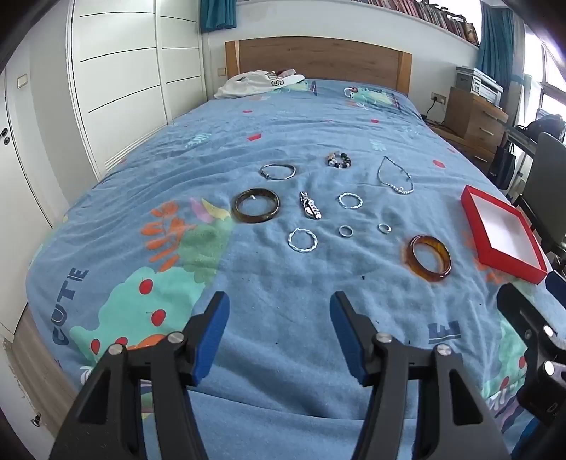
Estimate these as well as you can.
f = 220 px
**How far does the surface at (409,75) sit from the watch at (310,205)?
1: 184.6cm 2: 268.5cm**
1: 184.6cm

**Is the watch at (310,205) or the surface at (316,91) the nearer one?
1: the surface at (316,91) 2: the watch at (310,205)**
2: the watch at (310,205)

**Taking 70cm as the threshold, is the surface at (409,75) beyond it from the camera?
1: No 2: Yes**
2: Yes

